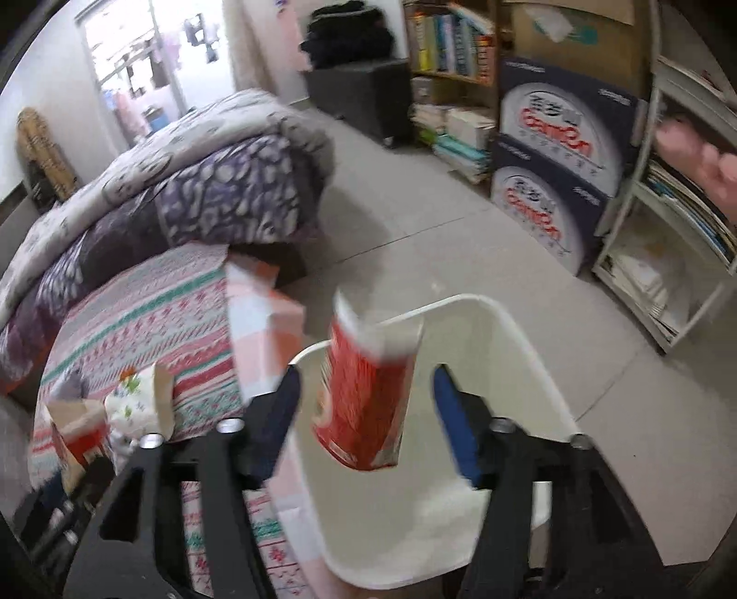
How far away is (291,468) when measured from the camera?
19.3cm

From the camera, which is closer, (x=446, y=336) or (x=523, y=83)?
(x=446, y=336)

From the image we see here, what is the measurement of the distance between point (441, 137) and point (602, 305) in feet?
2.37

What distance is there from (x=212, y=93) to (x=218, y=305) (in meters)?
2.50

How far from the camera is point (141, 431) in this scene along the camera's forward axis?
18.4 centimetres

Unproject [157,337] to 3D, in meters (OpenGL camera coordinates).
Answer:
(-0.273, -0.046, -0.291)

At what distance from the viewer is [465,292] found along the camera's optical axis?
1.993ft

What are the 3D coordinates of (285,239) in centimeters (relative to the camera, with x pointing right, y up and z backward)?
(-15.1, 11.2, -49.3)

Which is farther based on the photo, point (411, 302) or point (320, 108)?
point (320, 108)

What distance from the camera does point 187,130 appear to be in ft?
1.65

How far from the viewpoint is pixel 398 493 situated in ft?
1.12

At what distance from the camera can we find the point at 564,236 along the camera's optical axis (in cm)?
56.5

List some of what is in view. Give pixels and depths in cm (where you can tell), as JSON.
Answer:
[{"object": "white bin", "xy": [507, 332], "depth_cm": 24.8}, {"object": "red snack packet", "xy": [364, 392]}]

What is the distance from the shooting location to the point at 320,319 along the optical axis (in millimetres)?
618

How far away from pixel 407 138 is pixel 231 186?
933mm

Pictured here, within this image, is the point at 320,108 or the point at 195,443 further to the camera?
the point at 320,108

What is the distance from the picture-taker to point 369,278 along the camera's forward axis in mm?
669

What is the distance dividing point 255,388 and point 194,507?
13.8cm
